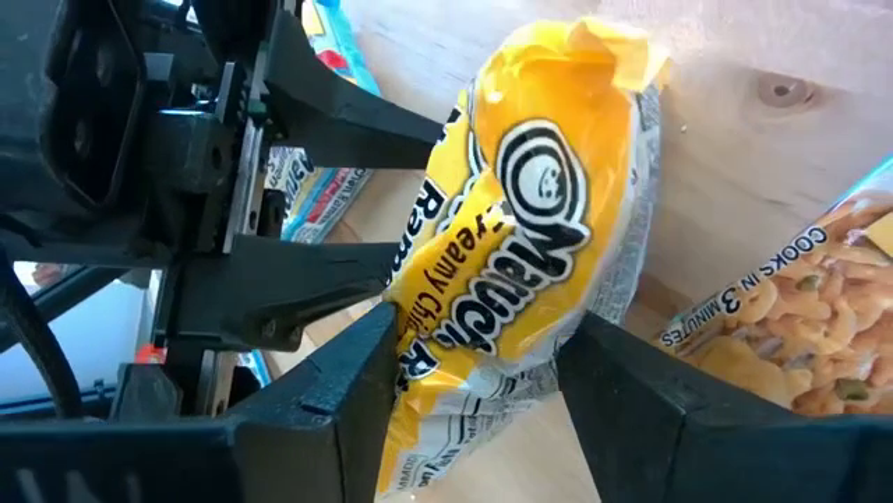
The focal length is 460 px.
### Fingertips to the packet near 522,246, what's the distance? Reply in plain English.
The separation between the fingertips and the packet near 522,246 measures 36mm.

